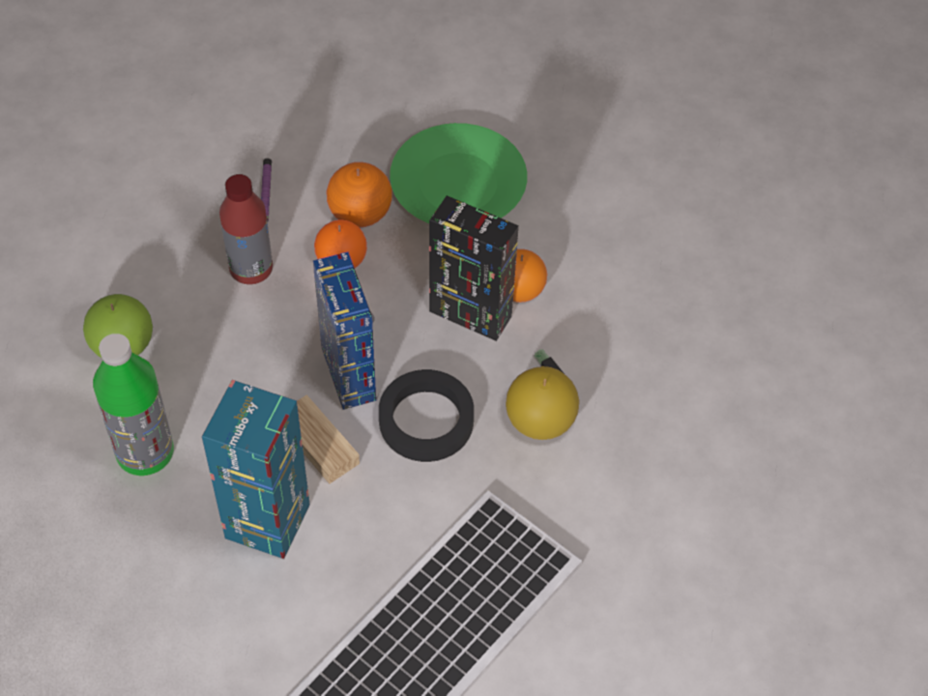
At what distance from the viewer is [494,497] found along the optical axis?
173.7 centimetres

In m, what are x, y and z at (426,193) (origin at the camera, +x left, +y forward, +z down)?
(0.046, 1.983, -0.190)

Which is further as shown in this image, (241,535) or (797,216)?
(797,216)

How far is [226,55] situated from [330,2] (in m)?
0.166

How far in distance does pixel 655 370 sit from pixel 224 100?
0.669 meters

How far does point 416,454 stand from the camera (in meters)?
1.765

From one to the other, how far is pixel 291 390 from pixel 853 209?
730 mm

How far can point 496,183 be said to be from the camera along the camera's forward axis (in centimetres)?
199.4

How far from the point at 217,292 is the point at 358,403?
23.2cm

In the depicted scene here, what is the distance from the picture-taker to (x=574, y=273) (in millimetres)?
1924

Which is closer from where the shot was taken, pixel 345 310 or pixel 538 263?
pixel 345 310

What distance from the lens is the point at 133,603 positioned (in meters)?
1.675

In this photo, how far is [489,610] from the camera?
5.445 feet

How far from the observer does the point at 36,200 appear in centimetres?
197.1

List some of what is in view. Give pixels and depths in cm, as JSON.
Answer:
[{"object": "block", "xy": [324, 443], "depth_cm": 176.2}, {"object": "box", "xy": [345, 330], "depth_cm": 168.3}]

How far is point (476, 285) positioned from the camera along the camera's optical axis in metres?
1.797

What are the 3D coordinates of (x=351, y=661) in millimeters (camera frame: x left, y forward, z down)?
(114, 1625, 318)

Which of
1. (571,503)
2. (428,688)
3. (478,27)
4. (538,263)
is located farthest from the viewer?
(478,27)
